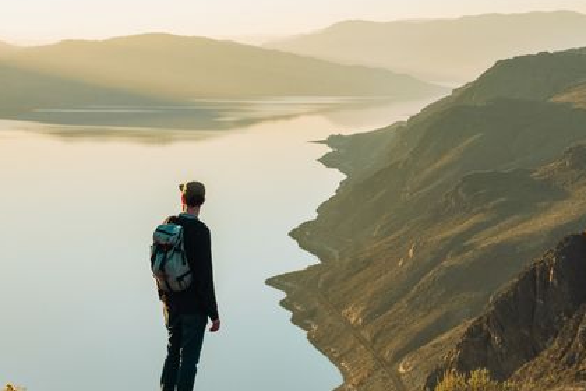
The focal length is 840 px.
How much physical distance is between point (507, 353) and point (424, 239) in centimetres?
3869

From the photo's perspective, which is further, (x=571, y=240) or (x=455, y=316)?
(x=455, y=316)

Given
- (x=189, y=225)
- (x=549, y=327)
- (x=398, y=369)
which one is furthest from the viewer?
(x=398, y=369)

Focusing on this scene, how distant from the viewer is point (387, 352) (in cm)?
5819

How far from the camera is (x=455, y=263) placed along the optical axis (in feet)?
203

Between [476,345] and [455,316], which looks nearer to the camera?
[476,345]

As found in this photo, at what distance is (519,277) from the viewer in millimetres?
34431

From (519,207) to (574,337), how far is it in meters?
41.0

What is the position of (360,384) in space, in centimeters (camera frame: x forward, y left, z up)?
(5715, -465, -1296)

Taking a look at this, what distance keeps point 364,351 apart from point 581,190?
67.8 feet

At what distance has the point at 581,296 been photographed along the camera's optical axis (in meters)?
29.9

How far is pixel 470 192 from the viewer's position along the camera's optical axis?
74862mm

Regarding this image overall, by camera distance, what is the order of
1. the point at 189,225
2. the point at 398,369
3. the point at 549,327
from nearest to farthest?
the point at 189,225
the point at 549,327
the point at 398,369

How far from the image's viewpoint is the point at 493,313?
3531 centimetres

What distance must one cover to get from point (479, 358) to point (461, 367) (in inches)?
55.9

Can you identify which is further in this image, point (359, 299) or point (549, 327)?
point (359, 299)

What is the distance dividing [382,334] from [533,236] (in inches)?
510

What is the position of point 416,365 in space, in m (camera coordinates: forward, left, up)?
(52.34, -7.78, -10.68)

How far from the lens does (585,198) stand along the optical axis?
60.7m

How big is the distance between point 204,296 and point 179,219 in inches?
36.5

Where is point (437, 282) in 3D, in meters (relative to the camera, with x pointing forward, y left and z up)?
(60.69, -10.55, -6.37)

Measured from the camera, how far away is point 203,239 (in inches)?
377

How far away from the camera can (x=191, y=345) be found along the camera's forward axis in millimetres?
9833
